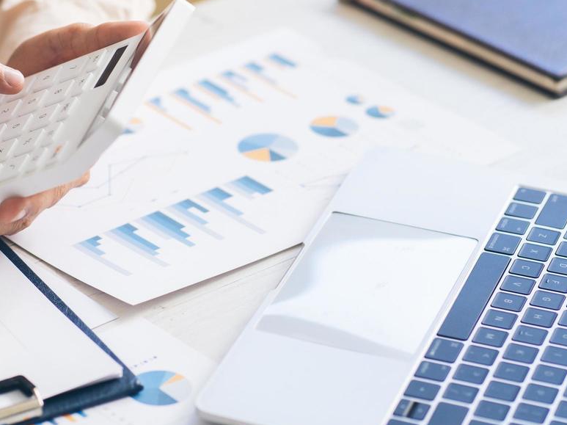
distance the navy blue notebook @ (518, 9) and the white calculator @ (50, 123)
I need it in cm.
About 43 cm, straight-line.
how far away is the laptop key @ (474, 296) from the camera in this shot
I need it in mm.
The depth is 1018 mm.
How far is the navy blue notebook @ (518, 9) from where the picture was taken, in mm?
It's 1306 mm away.
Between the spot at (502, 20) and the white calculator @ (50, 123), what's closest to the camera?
the white calculator @ (50, 123)
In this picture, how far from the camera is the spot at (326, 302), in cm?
Looks like 101 cm.
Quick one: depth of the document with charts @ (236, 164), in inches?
45 in, roughly.
